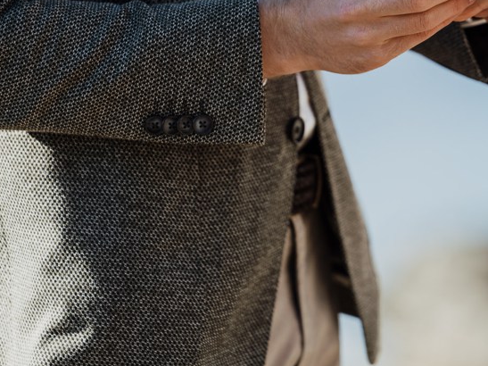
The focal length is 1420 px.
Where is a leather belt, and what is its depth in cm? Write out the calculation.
Position in the image: (308, 182)
Edge pixels: (303, 211), (313, 151)
Span in pixels = sqrt((313 - 303)^2 + (211 - 151)^2) = 61 px
Physical span ≈ 4.2 cm
Distance = focal length * physical span / span in pixels = 1420 * 4.2 / 61 = 97.8 cm
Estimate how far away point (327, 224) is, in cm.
101.5
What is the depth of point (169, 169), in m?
0.871
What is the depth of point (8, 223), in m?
0.869
